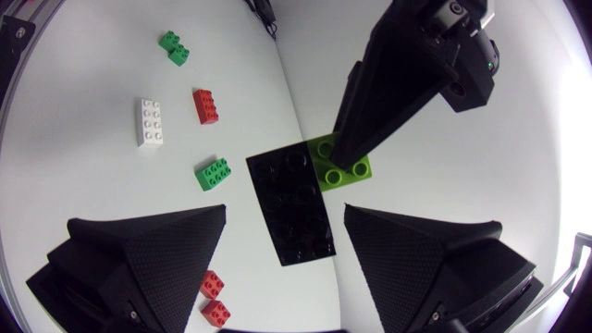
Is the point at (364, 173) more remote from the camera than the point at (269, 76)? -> No
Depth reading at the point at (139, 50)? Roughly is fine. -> 247 mm
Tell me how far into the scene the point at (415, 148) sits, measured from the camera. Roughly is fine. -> 675 mm
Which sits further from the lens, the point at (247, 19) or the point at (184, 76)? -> The point at (247, 19)
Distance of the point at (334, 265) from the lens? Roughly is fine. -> 759 mm
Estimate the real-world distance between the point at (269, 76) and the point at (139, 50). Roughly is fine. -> 552 mm
